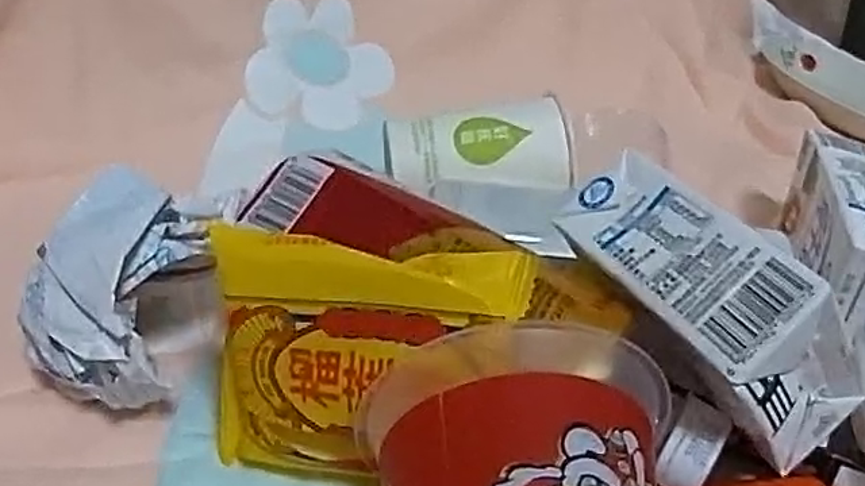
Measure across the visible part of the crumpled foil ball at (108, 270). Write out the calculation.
True span ≈ 8.1 cm
Endpoints: (83, 401), (128, 168)
Apparent span = √((128 - 83)² + (401 - 168)²) = 237 px
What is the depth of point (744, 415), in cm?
22.4
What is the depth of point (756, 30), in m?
0.63
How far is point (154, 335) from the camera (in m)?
0.33
